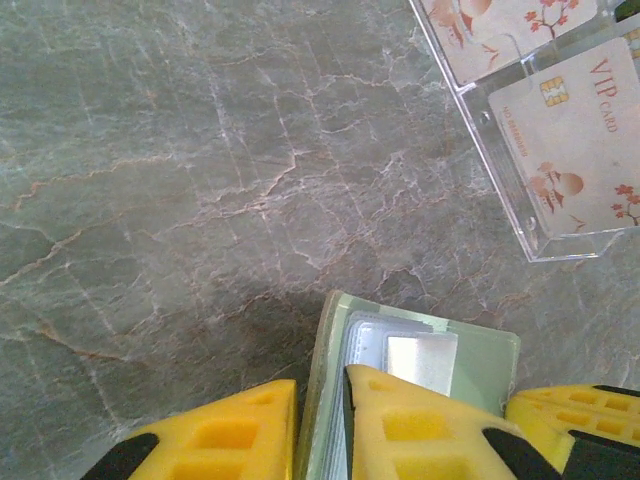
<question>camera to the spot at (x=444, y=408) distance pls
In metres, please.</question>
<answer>Approx. 0.07m.</answer>
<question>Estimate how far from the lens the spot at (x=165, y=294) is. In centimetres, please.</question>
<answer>Approx. 12cm.</answer>
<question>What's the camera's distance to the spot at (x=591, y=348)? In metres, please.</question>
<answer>Approx. 0.24m.</answer>
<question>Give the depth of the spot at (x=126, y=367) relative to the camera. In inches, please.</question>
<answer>Approx. 4in.</answer>
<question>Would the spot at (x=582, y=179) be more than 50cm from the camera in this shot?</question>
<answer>Nope.</answer>
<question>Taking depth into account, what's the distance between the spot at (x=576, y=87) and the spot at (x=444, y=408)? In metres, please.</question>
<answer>Approx. 0.16m.</answer>
